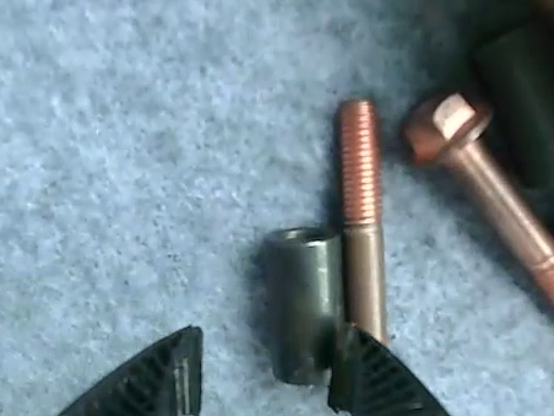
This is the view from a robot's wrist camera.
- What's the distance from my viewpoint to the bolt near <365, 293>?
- 12.8 centimeters
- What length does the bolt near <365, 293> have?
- 5.4 centimeters
